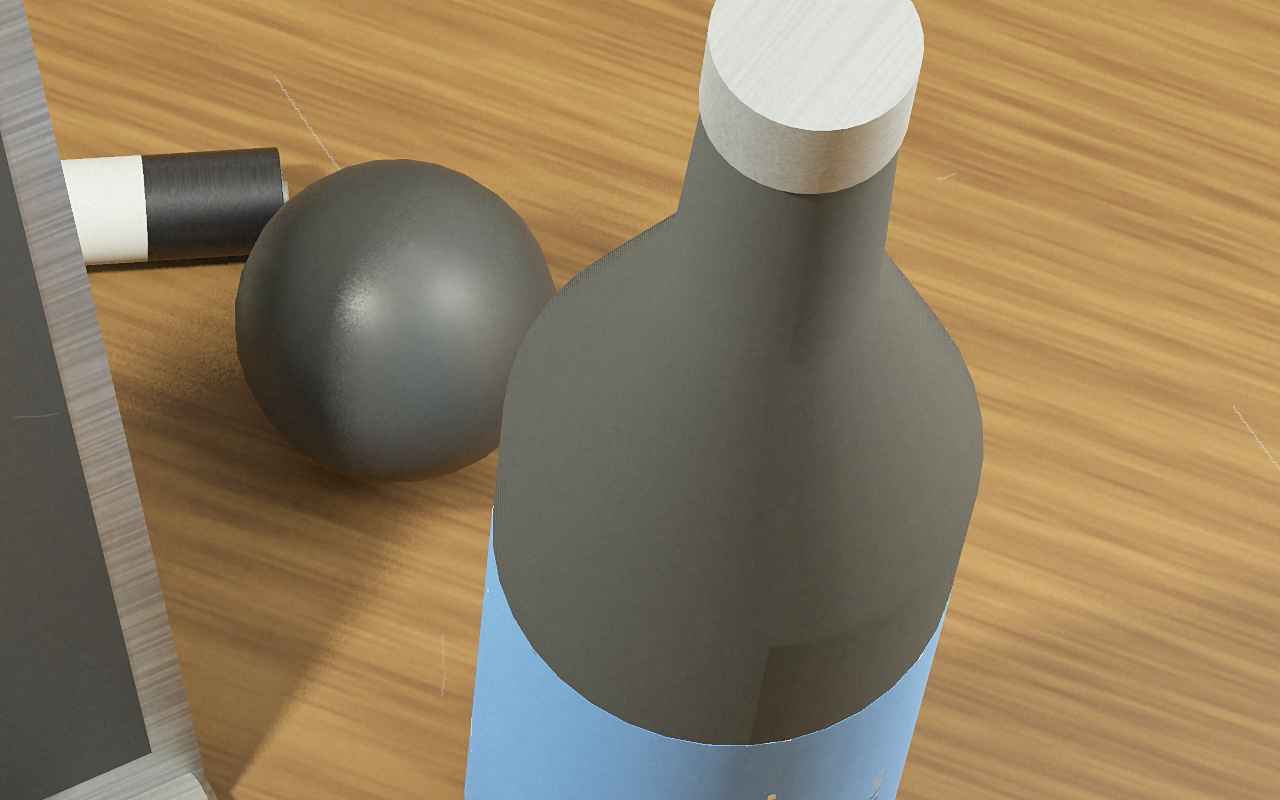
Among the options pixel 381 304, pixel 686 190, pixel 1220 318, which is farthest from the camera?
pixel 1220 318

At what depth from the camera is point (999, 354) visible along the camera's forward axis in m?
1.062

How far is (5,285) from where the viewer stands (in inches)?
35.70

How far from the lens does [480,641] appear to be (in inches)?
35.69

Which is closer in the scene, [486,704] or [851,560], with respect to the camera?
[851,560]

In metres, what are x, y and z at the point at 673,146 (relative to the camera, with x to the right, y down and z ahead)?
(0.007, -0.051, 1.080)

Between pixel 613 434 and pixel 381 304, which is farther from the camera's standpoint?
pixel 381 304

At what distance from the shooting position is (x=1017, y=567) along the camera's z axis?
1.040 metres

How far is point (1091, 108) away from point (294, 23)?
164 millimetres

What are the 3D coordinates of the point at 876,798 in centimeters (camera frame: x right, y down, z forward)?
(4.0, 6.8, 90.5)

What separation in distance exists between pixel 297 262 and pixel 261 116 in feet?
0.283

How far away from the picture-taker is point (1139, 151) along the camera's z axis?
3.568 feet

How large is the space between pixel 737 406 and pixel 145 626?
0.208m

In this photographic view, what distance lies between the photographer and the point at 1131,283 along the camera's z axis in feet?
3.519

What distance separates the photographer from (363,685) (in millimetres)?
1018

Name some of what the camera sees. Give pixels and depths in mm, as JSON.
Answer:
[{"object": "battery", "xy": [173, 203], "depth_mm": 1043}]

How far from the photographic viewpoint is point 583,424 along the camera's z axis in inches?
32.00

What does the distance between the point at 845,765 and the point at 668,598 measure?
0.232ft
